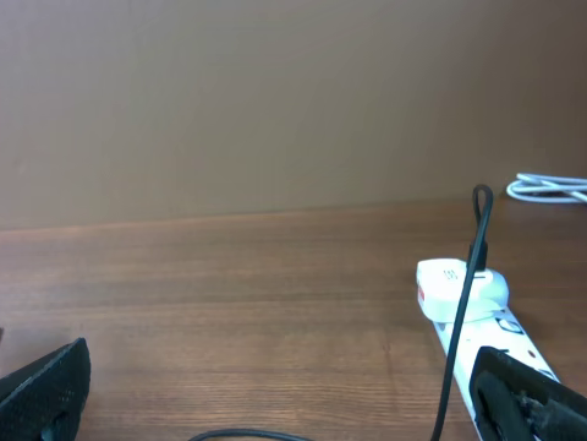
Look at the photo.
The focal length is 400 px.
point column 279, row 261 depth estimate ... 495 millimetres
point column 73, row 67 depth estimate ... 538 millimetres
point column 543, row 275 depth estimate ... 430 millimetres
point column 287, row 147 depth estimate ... 584 millimetres
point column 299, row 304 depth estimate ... 416 millimetres
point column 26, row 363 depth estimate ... 366 millimetres
